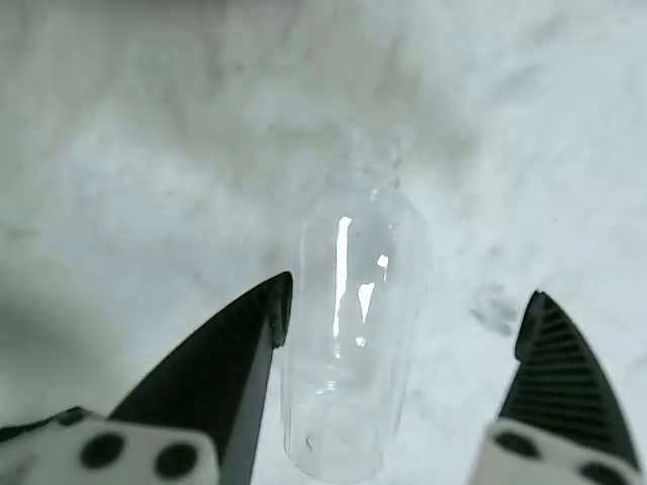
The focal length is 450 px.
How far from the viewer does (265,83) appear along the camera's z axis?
14.3 centimetres

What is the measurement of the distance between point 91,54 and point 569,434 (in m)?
0.158

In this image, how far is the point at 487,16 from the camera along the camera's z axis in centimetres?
13.7

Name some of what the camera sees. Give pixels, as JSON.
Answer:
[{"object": "clear bottle", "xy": [355, 334]}]

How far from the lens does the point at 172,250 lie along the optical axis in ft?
0.534

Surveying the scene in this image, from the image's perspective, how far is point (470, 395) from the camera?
0.617 feet

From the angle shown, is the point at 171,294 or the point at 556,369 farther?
the point at 171,294

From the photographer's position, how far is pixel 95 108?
14.5 centimetres

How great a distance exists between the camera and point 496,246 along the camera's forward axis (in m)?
0.164

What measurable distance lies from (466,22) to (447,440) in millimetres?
163

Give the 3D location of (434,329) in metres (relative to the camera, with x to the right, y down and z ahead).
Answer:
(0.039, 0.034, 0.176)

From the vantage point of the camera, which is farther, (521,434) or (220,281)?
(220,281)

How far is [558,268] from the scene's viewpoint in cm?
16.6

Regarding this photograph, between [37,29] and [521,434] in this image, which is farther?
[37,29]

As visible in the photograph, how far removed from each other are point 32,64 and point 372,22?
104mm

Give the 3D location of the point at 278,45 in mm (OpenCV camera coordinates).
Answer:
(-17, -60, 139)

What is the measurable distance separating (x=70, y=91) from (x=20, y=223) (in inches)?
1.99

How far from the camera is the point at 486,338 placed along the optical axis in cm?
17.8
